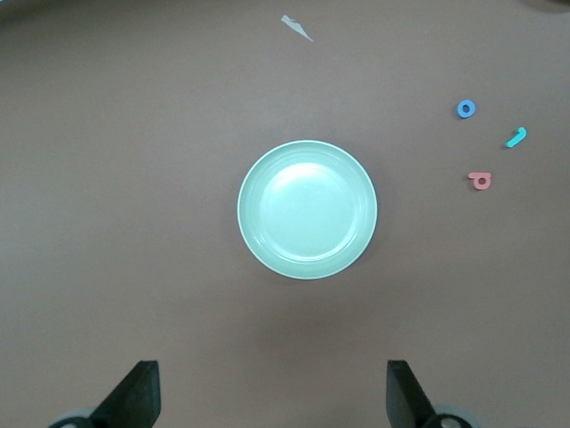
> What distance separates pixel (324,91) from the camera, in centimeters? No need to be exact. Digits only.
56
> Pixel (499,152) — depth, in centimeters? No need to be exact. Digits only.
55
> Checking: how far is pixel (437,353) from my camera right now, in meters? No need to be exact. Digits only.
0.58
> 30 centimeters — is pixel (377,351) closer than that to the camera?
Nope
